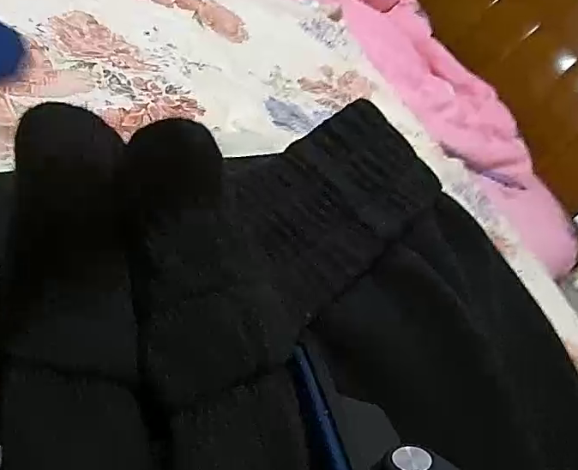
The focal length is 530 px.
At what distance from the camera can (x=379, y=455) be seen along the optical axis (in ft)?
0.28

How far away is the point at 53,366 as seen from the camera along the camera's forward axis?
0.08 m

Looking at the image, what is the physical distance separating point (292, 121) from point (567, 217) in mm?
1354

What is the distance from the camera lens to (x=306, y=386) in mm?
98

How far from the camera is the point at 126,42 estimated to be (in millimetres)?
299

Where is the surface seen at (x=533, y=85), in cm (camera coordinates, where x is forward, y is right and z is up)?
(152.8, 79.6, 46.4)

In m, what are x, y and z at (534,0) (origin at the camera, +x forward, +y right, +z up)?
(1.546, 0.863, 0.773)

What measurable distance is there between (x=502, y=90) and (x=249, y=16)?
1.32 metres

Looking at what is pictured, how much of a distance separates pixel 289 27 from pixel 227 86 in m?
0.24

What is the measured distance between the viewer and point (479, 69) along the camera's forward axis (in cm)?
161.0

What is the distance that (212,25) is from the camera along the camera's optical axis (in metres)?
0.41

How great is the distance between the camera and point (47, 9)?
270mm

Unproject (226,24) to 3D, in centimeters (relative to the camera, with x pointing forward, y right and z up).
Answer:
(44.6, -5.0, 18.7)

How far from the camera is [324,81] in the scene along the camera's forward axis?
0.49 m

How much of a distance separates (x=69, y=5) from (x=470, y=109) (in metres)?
1.14

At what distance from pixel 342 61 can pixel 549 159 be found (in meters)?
1.19

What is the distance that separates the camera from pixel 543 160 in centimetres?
150.4
